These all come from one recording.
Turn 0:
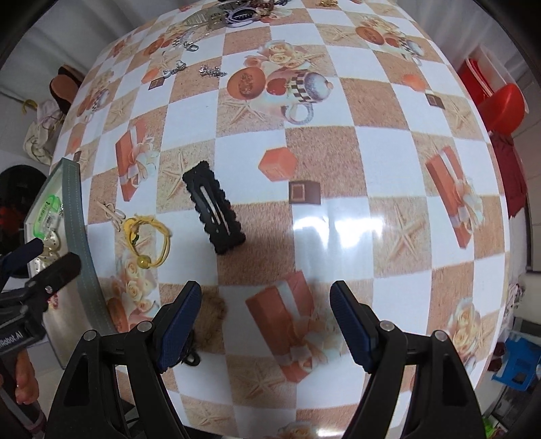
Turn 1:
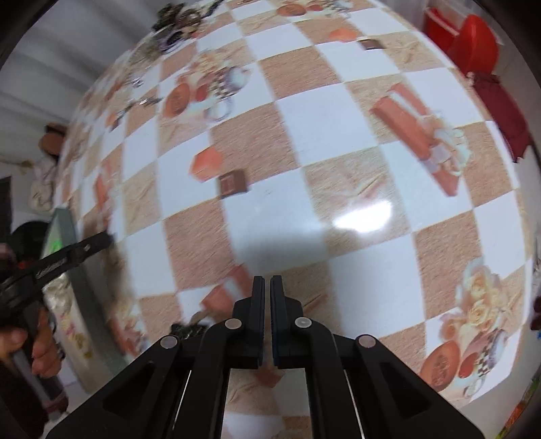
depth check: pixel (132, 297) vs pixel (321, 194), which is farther pixel (132, 297)
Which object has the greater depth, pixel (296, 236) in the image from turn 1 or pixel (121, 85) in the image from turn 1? pixel (121, 85) in the image from turn 1
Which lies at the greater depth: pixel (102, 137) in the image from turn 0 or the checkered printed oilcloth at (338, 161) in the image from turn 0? pixel (102, 137) in the image from turn 0
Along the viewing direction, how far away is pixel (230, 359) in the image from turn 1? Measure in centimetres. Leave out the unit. 6.3
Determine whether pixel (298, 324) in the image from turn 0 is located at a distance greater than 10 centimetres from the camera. yes
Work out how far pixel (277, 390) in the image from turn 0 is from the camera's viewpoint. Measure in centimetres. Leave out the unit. 15.1
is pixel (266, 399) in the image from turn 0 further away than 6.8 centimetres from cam yes
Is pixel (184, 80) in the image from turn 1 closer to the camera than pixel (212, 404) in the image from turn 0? no
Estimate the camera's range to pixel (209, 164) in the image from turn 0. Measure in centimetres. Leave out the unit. 17.5
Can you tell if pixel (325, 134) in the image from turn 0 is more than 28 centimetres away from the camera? no
